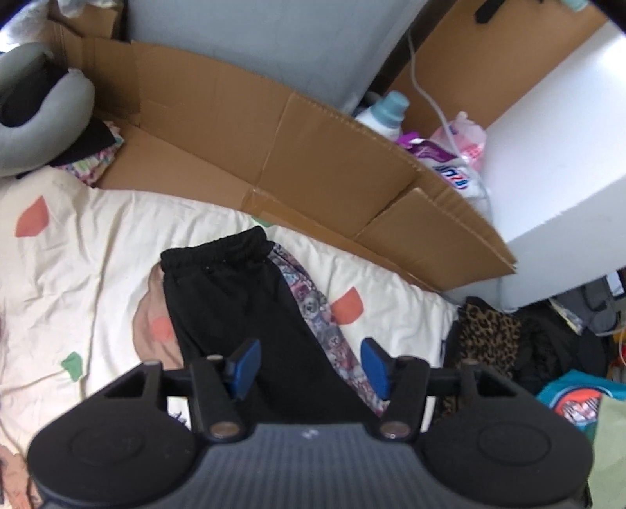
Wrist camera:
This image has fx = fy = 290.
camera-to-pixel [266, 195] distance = 47.9 centimeters
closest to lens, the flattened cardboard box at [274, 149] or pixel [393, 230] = The flattened cardboard box at [274, 149]
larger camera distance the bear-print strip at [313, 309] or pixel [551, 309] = Pixel [551, 309]
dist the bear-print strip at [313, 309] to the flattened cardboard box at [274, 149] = 23.5 centimeters
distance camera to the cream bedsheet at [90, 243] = 32.9 centimeters
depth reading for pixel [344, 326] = 42.6 centimeters
